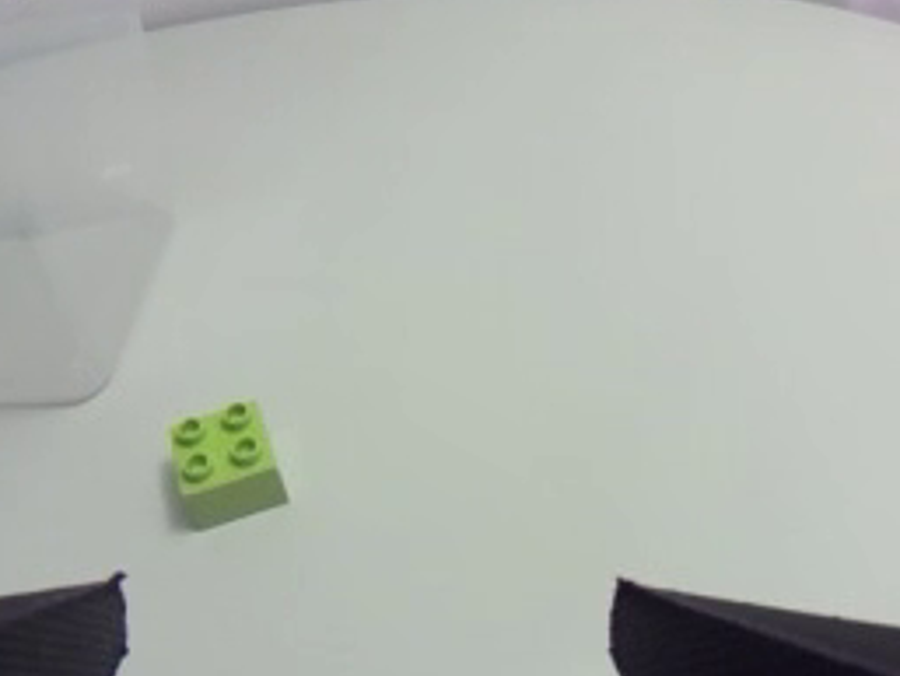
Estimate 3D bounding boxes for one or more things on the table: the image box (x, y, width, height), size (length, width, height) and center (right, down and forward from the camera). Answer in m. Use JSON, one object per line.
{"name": "green toy brick", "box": [168, 403, 119, 126], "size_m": [0.032, 0.031, 0.022], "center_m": [-0.072, 0.042, 0.248]}

